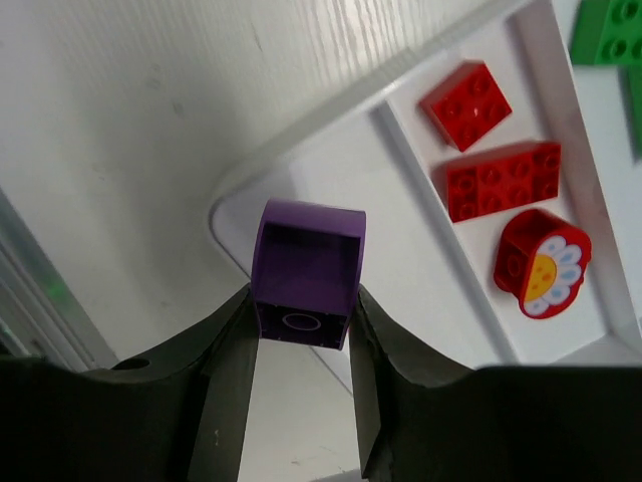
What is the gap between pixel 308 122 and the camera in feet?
0.665

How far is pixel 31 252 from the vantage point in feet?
0.749

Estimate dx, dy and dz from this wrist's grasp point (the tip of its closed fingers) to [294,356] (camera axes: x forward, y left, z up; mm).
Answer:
(134, 13, -63)

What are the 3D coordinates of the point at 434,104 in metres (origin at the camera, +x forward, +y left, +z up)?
(0.192, -0.056, 0.070)

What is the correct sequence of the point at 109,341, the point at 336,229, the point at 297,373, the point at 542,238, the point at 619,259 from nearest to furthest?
1. the point at 336,229
2. the point at 542,238
3. the point at 619,259
4. the point at 109,341
5. the point at 297,373

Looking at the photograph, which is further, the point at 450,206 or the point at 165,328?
the point at 165,328

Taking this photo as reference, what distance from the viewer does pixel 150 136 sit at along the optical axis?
0.676ft

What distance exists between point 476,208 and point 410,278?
2.56 inches

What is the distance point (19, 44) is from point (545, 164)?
26.8 cm

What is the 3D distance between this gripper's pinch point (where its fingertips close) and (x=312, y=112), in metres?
0.106

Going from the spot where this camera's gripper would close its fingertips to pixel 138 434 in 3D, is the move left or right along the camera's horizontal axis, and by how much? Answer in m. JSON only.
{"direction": "left", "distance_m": 0.019}

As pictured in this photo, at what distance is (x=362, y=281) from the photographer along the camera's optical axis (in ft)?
0.839

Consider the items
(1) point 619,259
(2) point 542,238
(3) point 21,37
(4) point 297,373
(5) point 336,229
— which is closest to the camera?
(5) point 336,229

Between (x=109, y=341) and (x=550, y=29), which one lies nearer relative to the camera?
(x=550, y=29)

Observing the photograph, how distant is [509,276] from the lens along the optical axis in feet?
0.815

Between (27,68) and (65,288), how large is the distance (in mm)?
125

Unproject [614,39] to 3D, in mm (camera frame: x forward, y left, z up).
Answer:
(186, -140, 99)

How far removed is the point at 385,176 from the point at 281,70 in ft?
0.261

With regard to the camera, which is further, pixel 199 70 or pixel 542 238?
pixel 542 238

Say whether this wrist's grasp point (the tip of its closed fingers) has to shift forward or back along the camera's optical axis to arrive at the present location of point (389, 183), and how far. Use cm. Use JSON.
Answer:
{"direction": "forward", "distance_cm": 7.7}

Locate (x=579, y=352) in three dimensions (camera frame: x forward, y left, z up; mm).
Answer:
(305, -202, -83)

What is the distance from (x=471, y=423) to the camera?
3.7cm

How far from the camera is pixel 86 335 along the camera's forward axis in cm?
25.9

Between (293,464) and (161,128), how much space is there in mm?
291

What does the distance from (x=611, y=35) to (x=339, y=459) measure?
0.350 m

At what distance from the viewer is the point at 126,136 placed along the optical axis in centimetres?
20.5

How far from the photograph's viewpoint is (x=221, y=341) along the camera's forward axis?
0.089 meters
